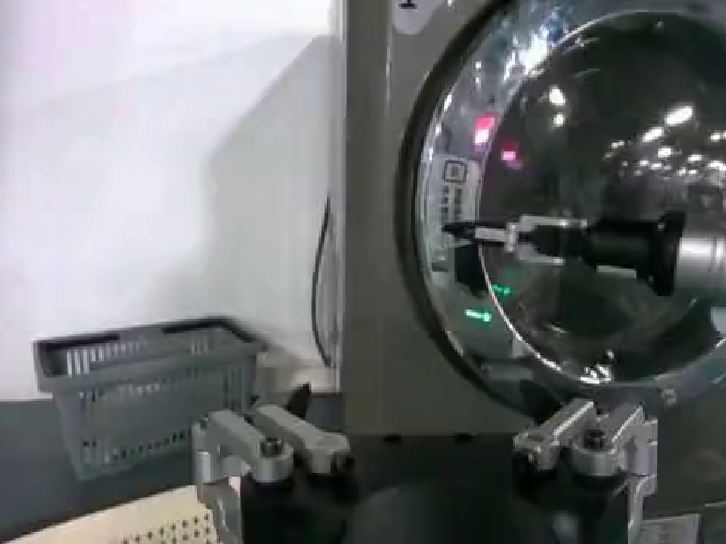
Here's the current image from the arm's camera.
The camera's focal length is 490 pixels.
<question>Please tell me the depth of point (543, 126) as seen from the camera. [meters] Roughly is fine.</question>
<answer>0.56</answer>
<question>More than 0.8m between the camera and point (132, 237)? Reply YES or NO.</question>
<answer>YES</answer>
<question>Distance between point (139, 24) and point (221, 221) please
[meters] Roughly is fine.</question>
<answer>0.48</answer>
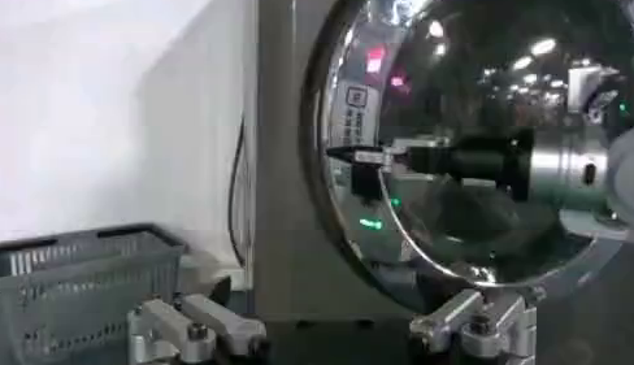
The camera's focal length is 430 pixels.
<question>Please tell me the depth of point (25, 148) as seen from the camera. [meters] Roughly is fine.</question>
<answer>1.10</answer>
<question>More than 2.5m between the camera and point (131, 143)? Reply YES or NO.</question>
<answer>NO</answer>
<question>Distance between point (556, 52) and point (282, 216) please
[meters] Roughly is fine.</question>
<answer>0.43</answer>
